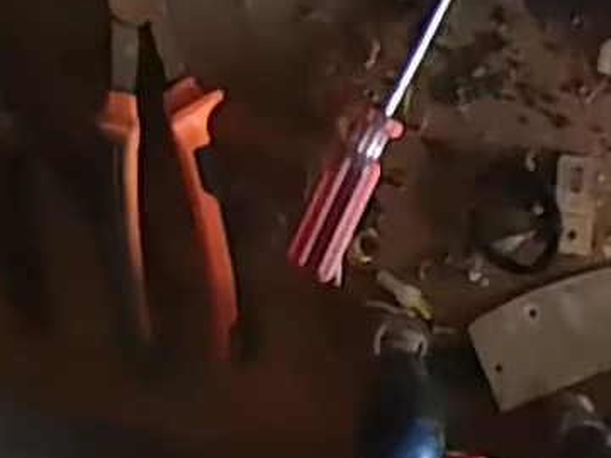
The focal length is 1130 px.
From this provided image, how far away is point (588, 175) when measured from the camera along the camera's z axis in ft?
1.645

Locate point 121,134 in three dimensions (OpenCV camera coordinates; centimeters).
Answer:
(-7.9, -4.1, 50.4)

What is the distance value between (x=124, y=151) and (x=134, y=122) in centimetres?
1.4

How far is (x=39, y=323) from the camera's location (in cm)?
54.3

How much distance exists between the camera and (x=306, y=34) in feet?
1.696

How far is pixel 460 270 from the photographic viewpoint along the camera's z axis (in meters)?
0.511

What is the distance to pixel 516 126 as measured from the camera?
0.510m

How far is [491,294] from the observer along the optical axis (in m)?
0.509

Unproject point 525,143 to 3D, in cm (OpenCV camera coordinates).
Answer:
(10.1, -3.9, 51.0)

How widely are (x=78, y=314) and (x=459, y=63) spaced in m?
0.209

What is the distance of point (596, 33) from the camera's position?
499mm

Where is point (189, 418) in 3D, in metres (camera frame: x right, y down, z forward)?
(-0.054, 0.089, 0.543)

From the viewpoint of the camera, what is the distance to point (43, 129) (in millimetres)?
522

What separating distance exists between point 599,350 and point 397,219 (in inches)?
4.29

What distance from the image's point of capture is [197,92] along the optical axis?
0.510 m
